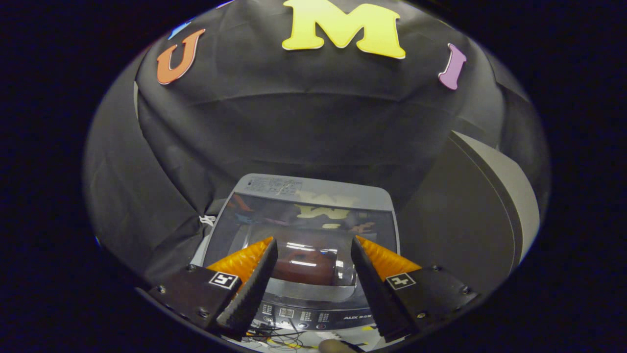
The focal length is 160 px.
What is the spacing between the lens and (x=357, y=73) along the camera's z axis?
14.07 inches

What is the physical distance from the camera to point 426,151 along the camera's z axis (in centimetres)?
57.4

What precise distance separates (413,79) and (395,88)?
0.293ft

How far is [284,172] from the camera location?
0.69m

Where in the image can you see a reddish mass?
[305, 267]

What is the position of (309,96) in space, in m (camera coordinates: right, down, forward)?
(-0.025, -0.289, 0.424)

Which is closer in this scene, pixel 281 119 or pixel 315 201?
pixel 315 201

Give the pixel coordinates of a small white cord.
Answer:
[207,220]

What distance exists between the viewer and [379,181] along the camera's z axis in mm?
730

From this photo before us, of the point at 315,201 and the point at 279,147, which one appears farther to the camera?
the point at 279,147

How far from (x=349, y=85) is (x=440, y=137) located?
46.9 cm

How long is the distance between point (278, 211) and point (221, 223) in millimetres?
122

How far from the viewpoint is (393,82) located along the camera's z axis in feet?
1.20

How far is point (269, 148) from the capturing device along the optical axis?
1.921 feet

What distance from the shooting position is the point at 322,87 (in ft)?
1.31

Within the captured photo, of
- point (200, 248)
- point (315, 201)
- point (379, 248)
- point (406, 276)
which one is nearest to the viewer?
point (406, 276)

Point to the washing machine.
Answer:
[313,314]

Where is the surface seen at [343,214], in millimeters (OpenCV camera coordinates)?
(44, 71, 266)

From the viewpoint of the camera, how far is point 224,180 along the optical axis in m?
0.74

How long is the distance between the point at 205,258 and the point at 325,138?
21.20 inches
